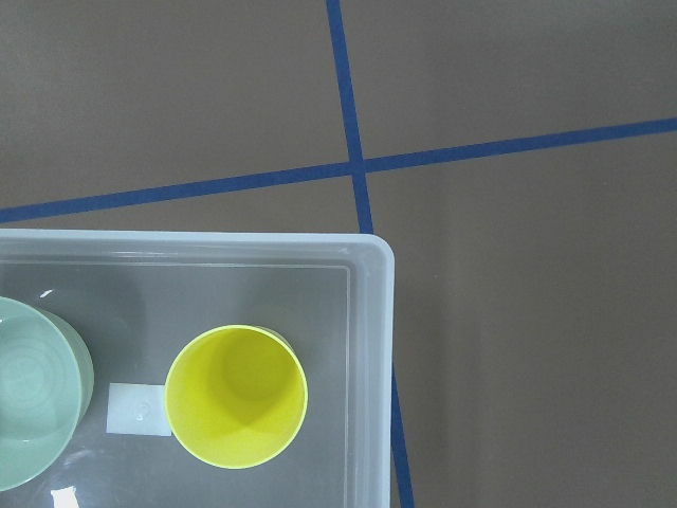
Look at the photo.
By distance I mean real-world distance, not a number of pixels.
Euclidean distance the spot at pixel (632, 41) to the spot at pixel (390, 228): 23 cm
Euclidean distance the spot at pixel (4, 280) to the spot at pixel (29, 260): 2 cm
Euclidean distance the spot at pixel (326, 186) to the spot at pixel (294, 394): 15 cm
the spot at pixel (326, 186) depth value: 36 cm
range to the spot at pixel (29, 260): 34 cm
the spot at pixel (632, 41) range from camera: 37 cm
